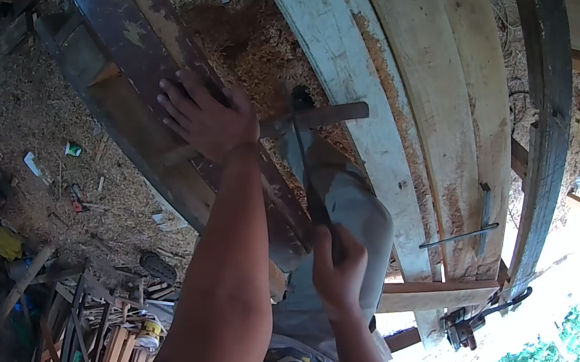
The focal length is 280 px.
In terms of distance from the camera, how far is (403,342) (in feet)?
3.851

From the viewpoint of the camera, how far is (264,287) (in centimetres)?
25.3

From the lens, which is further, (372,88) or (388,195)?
(388,195)

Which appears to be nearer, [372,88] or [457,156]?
[372,88]

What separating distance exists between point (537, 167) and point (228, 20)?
100.4cm

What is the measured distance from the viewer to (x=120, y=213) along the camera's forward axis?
1.294 m

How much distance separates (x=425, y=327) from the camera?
40.00 inches

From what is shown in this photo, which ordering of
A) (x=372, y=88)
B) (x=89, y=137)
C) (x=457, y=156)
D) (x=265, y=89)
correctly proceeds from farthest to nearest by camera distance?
(x=89, y=137), (x=265, y=89), (x=457, y=156), (x=372, y=88)

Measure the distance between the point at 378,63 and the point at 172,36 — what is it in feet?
1.107

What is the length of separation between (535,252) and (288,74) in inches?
45.56

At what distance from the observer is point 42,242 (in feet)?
4.467

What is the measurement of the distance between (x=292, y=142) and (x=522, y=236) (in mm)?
892

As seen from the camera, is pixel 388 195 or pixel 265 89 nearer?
pixel 388 195

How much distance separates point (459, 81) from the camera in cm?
44.5

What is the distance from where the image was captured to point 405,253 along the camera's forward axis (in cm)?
70.6

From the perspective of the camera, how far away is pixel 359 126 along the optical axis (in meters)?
0.499

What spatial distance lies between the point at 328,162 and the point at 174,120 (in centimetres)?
44.5

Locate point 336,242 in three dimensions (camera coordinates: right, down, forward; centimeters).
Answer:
(6.1, 8.0, 35.7)

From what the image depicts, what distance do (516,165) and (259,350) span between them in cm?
92.6

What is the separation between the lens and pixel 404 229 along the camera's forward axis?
650mm

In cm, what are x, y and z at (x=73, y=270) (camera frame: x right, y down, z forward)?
(-162.0, 59.4, 154.1)

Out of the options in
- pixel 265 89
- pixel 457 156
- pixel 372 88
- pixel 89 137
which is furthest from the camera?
pixel 89 137

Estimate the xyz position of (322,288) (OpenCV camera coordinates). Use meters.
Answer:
(0.042, 0.139, 0.344)
